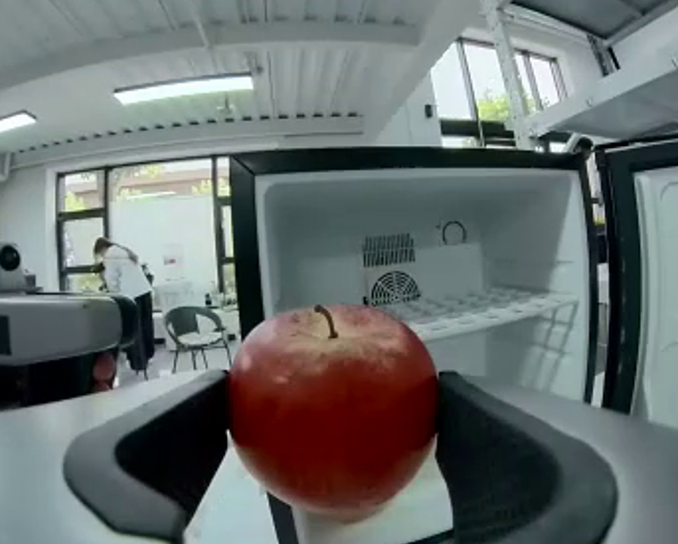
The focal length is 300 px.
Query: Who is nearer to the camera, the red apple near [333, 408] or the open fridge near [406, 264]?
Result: the red apple
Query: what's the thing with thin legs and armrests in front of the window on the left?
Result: it's a chair.
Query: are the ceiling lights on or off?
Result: the ceiling lights are on.
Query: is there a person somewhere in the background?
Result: yes, over on the left
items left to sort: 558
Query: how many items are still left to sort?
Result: 558 items
